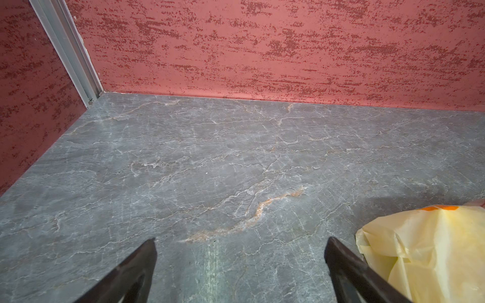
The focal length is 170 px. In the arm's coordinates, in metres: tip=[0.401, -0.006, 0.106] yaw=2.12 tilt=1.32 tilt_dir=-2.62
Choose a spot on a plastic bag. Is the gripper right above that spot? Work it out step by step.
Plastic bag: at (423, 247)
Going straight down, the gripper lands at: (230, 290)
Gap right in the image ≈ 0.162 m
Gap up in the image ≈ 0.020 m
Image right, in the arm's axes = (cos(yaw), sin(yaw)) = (cos(2.12), sin(2.12)) = (-0.522, 0.853)
Image up, in the arm's axes = (-sin(yaw), cos(yaw)) = (-0.853, -0.522)
Move = gap right × image right + gap up × image up = 0.162 × (-0.522, 0.853) + 0.020 × (-0.853, -0.522) = (-0.102, 0.128) m
New position = tip + move = (0.401, -0.006) + (-0.102, 0.128) = (0.299, 0.122) m
Distance to move = √((-0.102)² + 0.128²) = 0.164 m
Lined up (within 0.02 m)? 0.164 ≥ 0.02, so no
